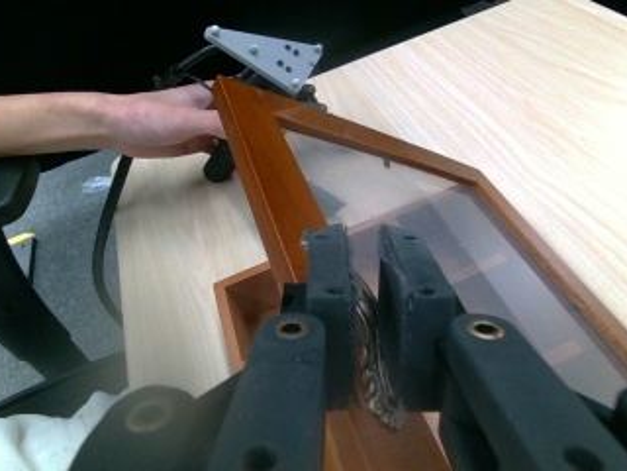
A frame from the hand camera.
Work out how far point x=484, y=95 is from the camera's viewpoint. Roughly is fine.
Somewhere near 44 cm.
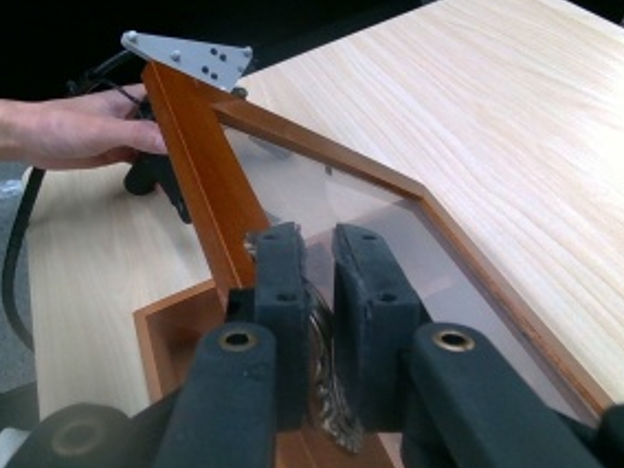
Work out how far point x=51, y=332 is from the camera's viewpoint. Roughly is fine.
Somewhere near 35 cm.
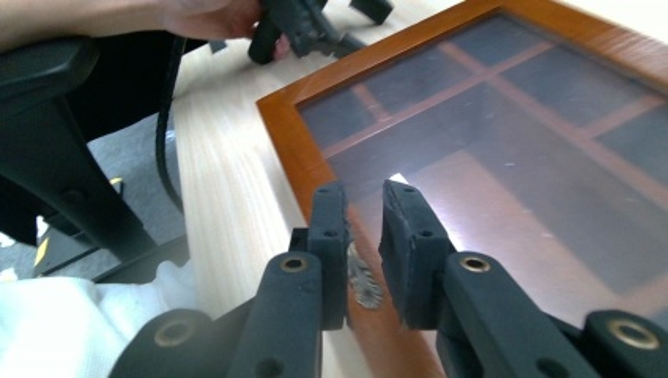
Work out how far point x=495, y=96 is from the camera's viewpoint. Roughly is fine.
Somewhere near 20 cm.
